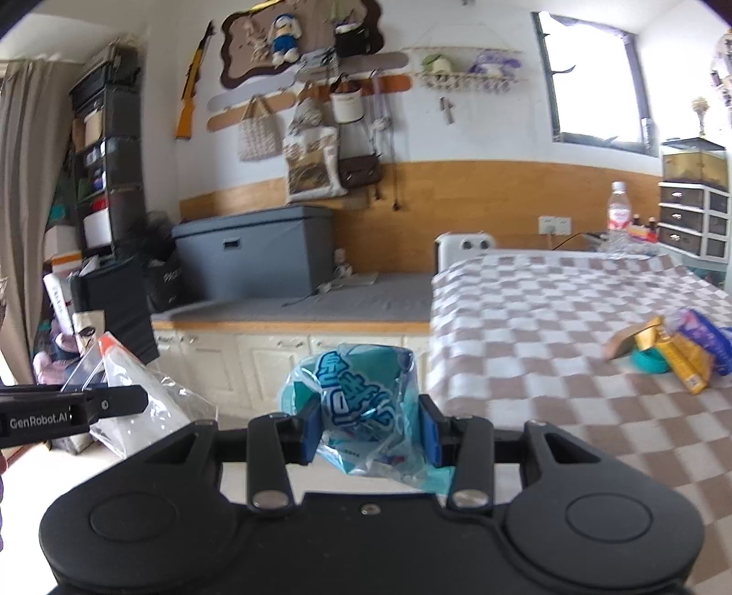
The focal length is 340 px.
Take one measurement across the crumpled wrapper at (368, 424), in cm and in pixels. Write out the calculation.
Physical span ~ 5.4 cm
Opposite edges: (356, 475), (387, 345)
Span in pixels = sqrt((387 - 356)**2 + (475 - 345)**2) = 134 px
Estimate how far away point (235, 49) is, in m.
1.389
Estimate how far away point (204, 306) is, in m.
1.428
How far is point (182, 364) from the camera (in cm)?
145.1
